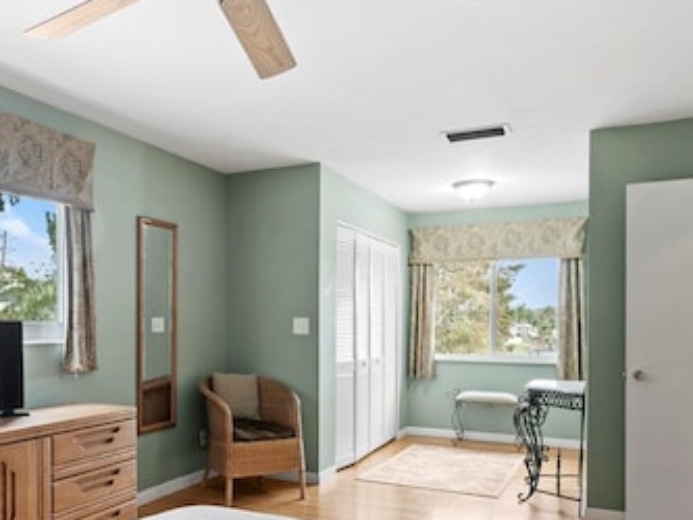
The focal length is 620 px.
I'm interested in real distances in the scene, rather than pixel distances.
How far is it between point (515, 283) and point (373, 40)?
464cm

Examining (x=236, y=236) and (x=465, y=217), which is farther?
(x=465, y=217)

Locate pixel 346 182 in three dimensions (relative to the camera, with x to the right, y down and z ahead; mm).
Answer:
(-28, -675, 5635)

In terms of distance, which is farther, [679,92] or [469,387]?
[469,387]

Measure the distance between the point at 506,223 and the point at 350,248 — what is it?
6.97 ft

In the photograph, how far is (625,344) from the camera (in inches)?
163

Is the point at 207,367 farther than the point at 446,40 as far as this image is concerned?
Yes

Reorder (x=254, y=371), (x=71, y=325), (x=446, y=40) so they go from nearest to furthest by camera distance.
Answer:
1. (x=446, y=40)
2. (x=71, y=325)
3. (x=254, y=371)

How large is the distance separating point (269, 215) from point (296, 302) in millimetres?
779

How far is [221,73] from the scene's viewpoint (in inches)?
127

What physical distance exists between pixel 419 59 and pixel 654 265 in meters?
1.98

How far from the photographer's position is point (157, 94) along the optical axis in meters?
3.49

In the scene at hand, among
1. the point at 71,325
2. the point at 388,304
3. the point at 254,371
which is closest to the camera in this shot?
the point at 71,325

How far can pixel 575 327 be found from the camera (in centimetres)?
652

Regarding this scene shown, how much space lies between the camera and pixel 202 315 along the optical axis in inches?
195

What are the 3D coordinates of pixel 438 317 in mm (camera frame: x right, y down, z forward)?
(1026, 687, 7338)

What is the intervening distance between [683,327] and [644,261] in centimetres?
45

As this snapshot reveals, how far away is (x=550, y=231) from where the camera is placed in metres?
6.80

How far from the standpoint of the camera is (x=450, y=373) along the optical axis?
7.10 metres

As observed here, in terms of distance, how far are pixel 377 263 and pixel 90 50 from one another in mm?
3925

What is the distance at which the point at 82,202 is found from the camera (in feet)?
12.2

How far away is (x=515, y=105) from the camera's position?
388 cm

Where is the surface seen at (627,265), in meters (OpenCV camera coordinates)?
(1.70, 0.05, 4.07)
